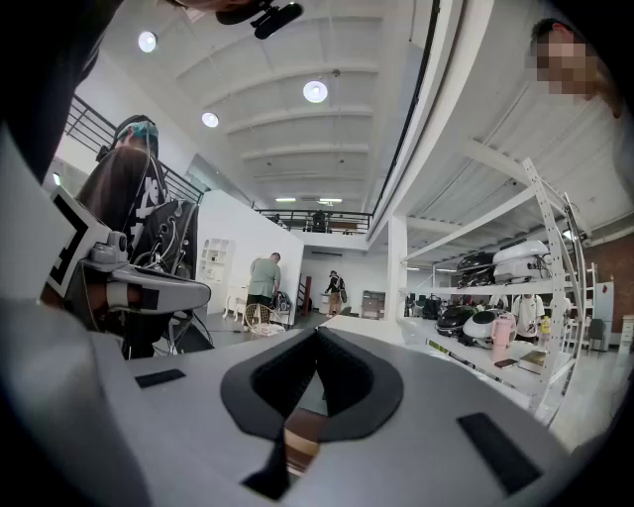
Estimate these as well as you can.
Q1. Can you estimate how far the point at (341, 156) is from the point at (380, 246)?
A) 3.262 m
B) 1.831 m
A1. A) 3.262 m

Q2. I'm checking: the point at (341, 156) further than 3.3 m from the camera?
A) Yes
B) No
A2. A) Yes

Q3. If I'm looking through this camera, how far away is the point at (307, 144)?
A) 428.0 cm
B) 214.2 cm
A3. A) 428.0 cm

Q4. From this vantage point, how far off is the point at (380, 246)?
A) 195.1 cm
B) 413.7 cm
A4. B) 413.7 cm

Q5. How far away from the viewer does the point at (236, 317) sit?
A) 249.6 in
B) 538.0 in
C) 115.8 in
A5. C) 115.8 in

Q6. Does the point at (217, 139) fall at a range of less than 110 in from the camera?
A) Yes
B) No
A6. B) No

